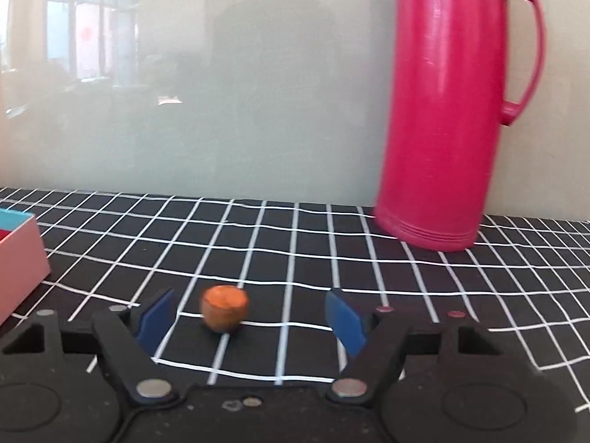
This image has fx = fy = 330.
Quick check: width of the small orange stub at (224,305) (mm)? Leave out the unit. 30
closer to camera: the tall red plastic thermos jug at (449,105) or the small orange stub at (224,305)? small orange stub
